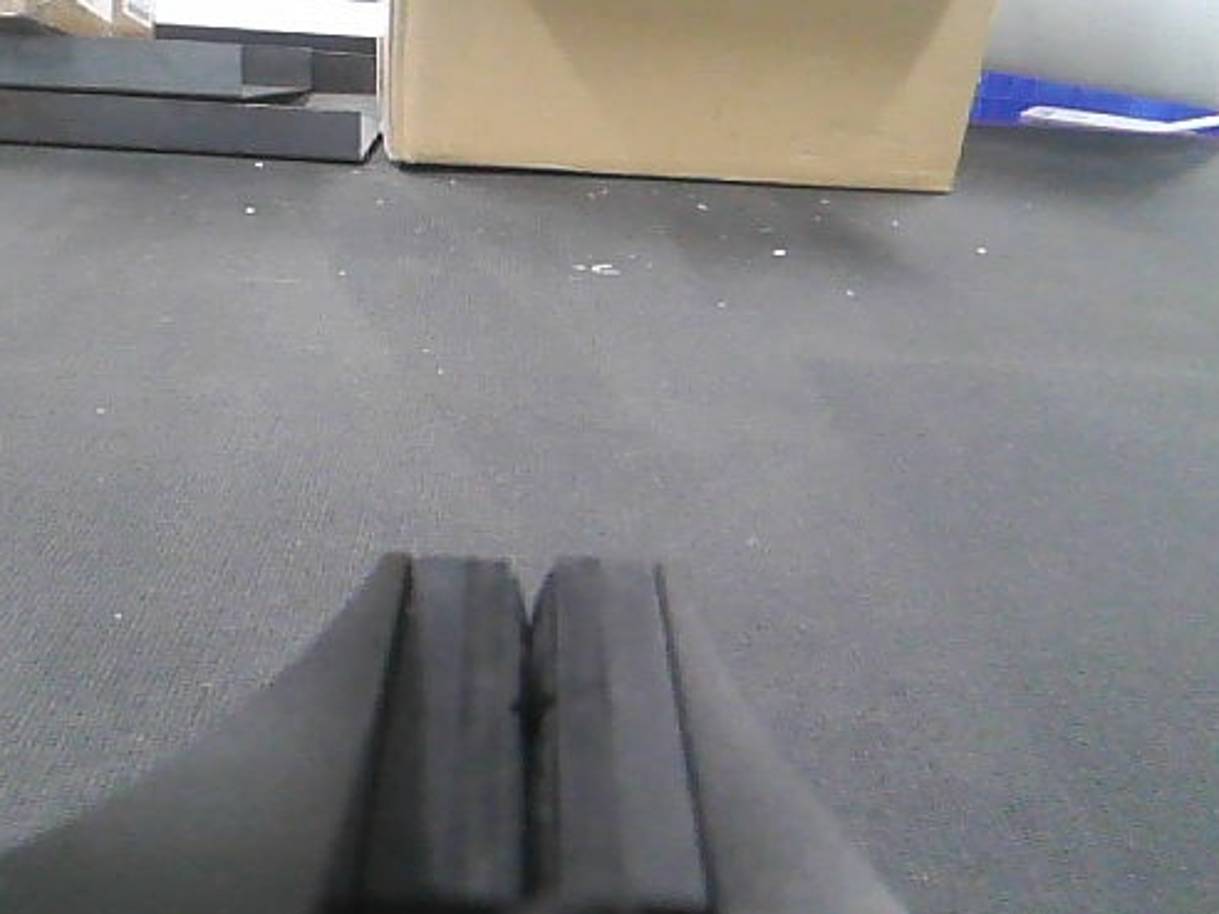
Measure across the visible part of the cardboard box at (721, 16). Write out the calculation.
True span ≈ 45.0 cm
Edges: (387, 16), (989, 16)
Span in pixels = 989 − 387 = 602 px
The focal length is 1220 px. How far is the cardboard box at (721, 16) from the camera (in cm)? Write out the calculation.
Distance from the camera = focal length × true span ÷ span in pixels = 1220 × 45.0 ÷ 602 = 91.2 cm
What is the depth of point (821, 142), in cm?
94.4
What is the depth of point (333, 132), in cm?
91.1
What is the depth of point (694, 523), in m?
0.441
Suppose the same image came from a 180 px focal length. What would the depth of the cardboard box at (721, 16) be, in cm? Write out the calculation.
Distance from the camera = focal length × true span ÷ span in pixels = 180 × 45.0 ÷ 602 = 13.5 cm
